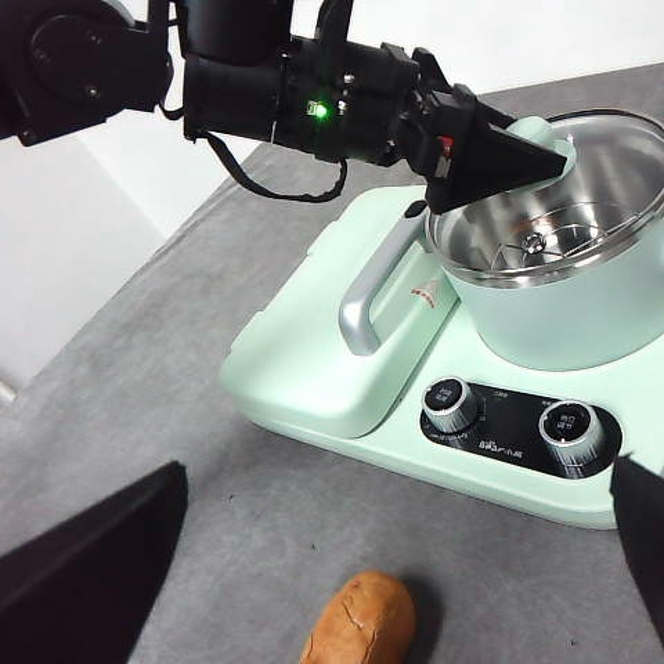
After turning the printed photo 180 degrees, which side of the lid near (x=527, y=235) is the potato on, left or right?
Answer: right
Rotate the picture 270 degrees clockwise. Does the potato end up below or above the lid?
Answer: below
